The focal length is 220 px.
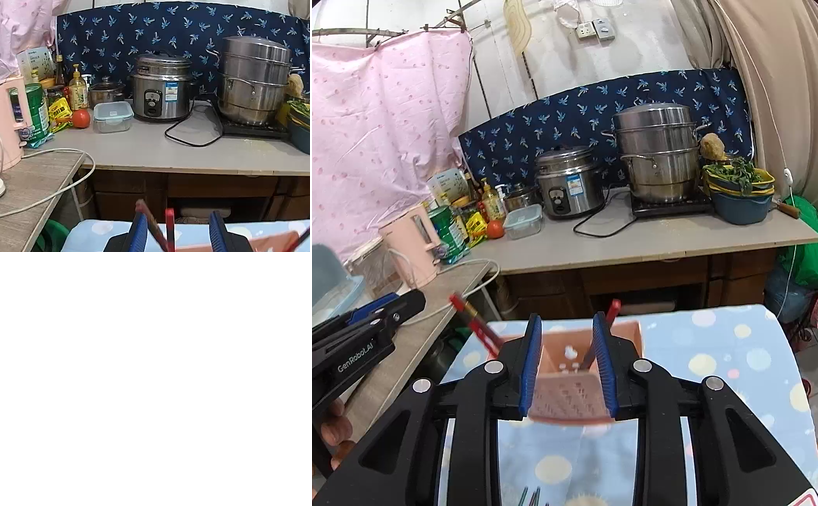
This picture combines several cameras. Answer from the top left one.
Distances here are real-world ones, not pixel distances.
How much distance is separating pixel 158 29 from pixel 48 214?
926 mm

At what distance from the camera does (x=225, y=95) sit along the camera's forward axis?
0.809 meters

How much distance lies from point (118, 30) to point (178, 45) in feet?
1.010

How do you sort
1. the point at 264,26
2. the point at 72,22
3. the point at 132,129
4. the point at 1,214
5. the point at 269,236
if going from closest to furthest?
the point at 269,236
the point at 1,214
the point at 132,129
the point at 264,26
the point at 72,22

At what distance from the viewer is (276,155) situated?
67.0 cm

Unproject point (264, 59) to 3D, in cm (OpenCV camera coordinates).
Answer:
(36.7, -23.9, 67.3)

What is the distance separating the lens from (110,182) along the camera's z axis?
785 millimetres

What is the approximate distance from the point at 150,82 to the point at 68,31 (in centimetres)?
61.5

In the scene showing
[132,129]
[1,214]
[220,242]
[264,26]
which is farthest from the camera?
[264,26]

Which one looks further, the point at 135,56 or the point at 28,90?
the point at 135,56

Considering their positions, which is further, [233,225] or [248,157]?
[248,157]

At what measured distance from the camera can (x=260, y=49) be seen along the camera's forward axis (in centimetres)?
66.6

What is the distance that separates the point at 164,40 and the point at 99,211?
0.837 meters

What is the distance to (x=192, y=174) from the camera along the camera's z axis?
0.711 m

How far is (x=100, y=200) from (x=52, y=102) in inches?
18.44

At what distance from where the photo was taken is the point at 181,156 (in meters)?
0.664

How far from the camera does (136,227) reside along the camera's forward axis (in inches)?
3.95

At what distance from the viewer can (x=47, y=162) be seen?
0.580m

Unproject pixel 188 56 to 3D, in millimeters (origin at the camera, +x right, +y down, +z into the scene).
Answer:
(158, -348, 1069)

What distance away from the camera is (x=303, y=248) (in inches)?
13.55

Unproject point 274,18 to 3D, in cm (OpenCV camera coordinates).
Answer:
(58.2, -57.6, 92.1)

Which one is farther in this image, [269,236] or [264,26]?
[264,26]

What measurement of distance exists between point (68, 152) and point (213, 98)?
2.692ft
